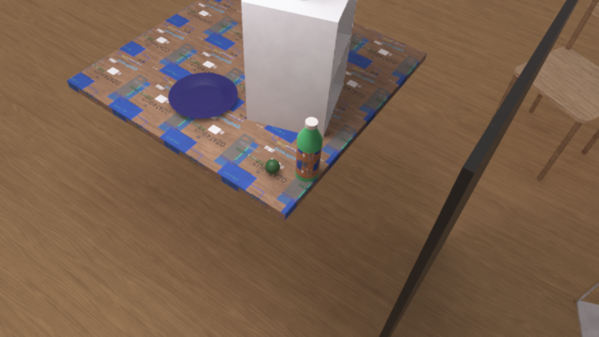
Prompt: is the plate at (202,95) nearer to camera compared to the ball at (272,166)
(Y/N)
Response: N

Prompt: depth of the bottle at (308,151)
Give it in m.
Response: 1.15 m

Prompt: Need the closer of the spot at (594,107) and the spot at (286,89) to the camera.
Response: The spot at (286,89)

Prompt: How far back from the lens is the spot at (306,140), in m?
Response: 1.13 m

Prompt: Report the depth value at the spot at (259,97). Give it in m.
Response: 1.30 m

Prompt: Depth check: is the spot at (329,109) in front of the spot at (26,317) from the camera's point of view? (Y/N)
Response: Y

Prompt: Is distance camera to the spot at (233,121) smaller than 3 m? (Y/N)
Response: Y

